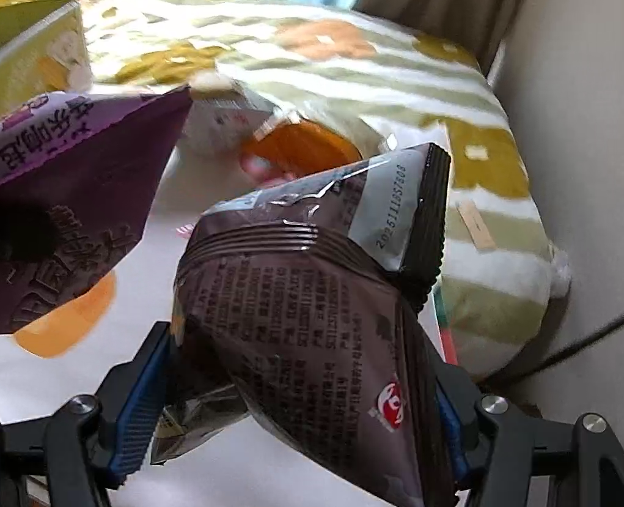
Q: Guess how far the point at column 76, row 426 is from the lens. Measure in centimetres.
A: 6.3
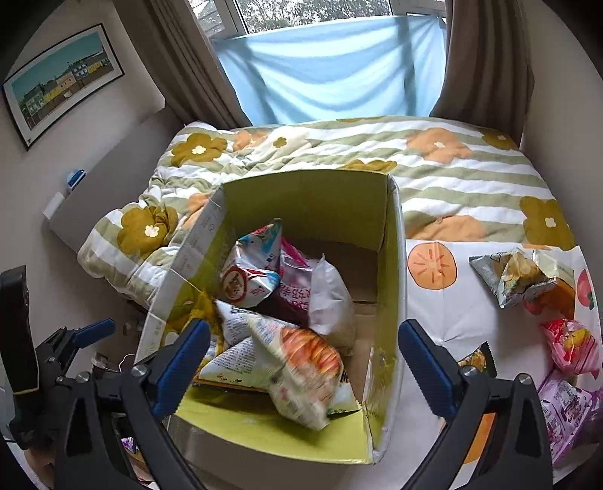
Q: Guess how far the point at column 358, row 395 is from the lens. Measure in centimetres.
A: 22.1
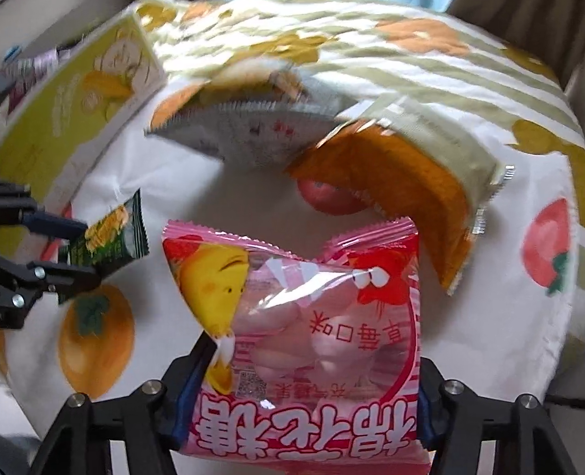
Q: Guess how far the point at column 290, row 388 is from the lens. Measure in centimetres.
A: 6.8
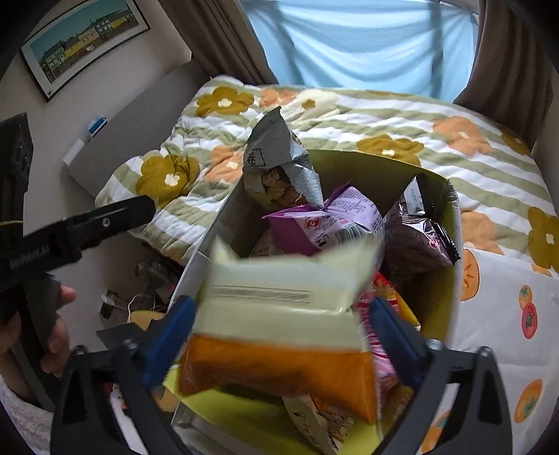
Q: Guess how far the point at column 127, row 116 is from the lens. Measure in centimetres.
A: 74.4
